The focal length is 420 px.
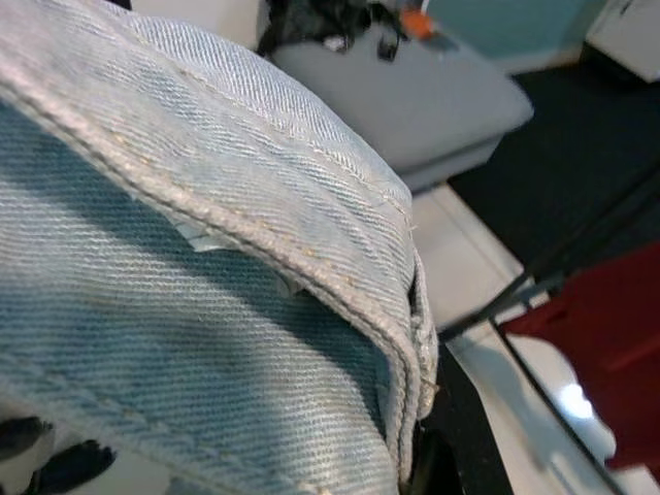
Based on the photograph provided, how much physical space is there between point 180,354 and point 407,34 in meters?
1.179

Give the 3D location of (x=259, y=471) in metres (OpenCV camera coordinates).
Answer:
(-0.011, 0.035, 0.062)

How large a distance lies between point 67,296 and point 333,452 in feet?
0.159

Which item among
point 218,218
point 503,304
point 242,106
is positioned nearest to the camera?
point 218,218

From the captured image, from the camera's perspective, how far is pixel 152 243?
0.068 meters

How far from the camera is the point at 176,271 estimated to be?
69mm

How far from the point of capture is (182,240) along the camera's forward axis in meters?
0.067

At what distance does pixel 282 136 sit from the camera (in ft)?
0.283

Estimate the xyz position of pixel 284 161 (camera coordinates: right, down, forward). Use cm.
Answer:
(-0.9, -1.5, 7.9)

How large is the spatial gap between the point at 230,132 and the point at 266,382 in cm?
4.5

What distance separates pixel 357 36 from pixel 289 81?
1.030m

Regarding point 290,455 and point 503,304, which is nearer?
point 290,455

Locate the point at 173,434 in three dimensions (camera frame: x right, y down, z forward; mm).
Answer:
(-24, 29, 63)

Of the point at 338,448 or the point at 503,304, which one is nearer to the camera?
the point at 338,448

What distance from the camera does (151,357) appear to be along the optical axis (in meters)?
0.066

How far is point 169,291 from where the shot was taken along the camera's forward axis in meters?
0.069

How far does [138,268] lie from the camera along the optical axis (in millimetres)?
69

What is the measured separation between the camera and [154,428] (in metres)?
0.063

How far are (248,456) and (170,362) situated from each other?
19mm

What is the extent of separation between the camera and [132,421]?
6.3 centimetres

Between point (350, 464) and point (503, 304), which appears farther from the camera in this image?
point (503, 304)

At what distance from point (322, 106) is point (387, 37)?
106.6 cm

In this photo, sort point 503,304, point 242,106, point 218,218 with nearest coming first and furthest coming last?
point 218,218 < point 242,106 < point 503,304
